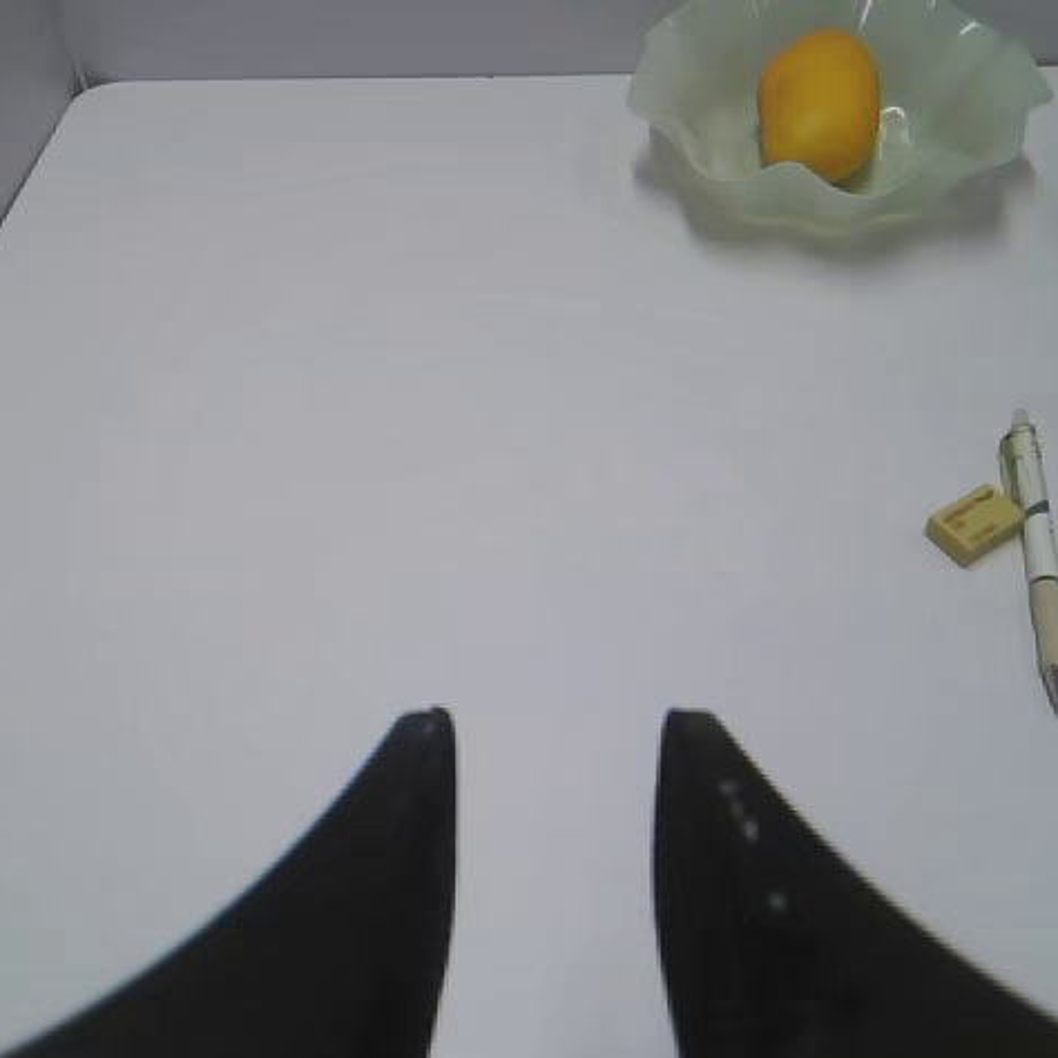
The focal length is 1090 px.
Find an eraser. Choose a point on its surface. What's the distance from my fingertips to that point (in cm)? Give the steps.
Where the fingertips would meet: at (549, 787), depth ~ 12.0 cm
Eraser: at (978, 523), depth ~ 42.9 cm
Ahead = object depth - fingertip depth = 42.9 - 12.0 = 30.9 cm
Right of the fingertips ~ 17.2 cm
Down from the fingertips ~ -2.2 cm
Straight-line distance = sqrt(ahead**2 + right**2 + down**2) = sqrt(30.9**2 + 17.2**2 + (-2.2)**2) = 35.4 cm
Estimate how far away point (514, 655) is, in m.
0.408
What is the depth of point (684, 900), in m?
0.100
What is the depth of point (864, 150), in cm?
57.4
